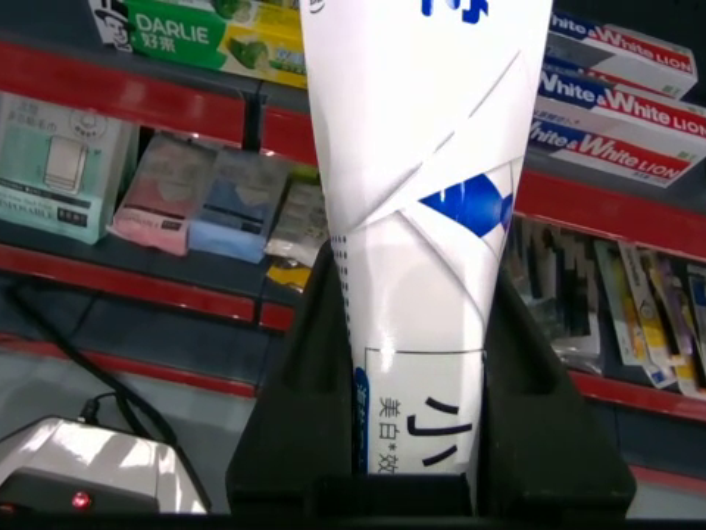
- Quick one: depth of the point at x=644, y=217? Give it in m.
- 0.404 meters.
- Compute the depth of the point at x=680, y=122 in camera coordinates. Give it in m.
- 0.364 meters.
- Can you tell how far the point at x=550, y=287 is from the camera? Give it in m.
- 0.773 meters.
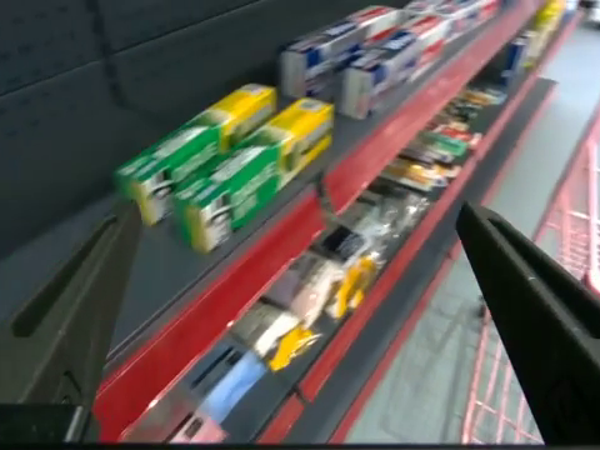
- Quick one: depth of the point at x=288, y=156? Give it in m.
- 0.364 meters.
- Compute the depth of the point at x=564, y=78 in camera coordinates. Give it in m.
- 2.720 meters.
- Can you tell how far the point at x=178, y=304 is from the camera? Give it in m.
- 0.286 meters.
